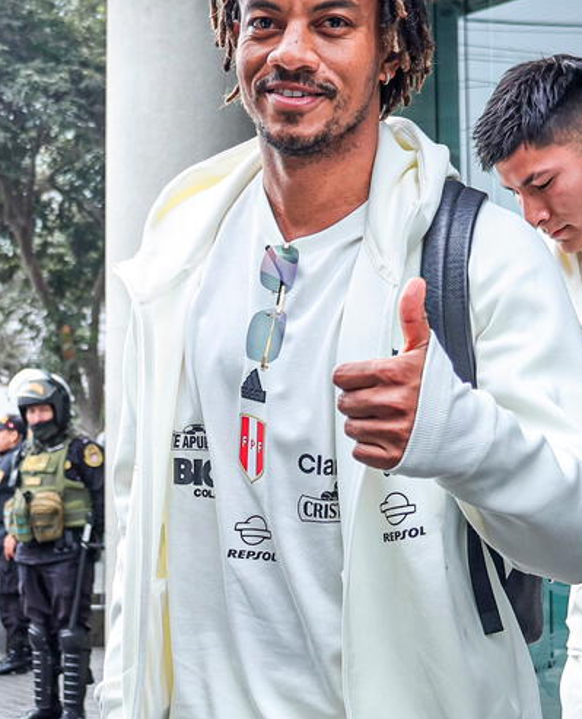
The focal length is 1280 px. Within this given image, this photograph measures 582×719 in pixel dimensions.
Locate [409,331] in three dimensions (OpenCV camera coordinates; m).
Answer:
(0.14, -0.03, 1.53)

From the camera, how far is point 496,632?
1.87 meters

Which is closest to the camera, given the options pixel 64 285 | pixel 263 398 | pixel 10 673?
pixel 263 398

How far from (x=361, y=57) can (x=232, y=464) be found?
2.18ft

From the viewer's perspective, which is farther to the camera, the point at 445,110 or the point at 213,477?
the point at 445,110

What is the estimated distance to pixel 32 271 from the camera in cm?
2181

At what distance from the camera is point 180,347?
208 centimetres

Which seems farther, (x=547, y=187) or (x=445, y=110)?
(x=445, y=110)

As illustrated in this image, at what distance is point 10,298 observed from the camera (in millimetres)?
27209

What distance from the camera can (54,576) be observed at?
8.92m

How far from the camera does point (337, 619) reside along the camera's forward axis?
1852 millimetres

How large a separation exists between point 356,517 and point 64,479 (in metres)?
7.39

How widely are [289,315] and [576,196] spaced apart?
1.27 metres

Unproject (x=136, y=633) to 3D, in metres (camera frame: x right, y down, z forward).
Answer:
(-0.25, 0.44, 2.04)

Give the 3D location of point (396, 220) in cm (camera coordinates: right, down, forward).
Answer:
(16, -21, 195)

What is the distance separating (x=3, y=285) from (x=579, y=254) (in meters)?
23.7

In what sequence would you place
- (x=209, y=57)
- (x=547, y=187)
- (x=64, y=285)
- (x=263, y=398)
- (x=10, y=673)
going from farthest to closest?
1. (x=64, y=285)
2. (x=10, y=673)
3. (x=209, y=57)
4. (x=547, y=187)
5. (x=263, y=398)

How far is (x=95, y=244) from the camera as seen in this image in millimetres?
22121

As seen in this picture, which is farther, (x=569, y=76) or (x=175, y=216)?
(x=569, y=76)

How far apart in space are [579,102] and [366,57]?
1.21m

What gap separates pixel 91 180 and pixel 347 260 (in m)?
19.9

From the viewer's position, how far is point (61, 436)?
929 centimetres

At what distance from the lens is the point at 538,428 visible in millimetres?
1707
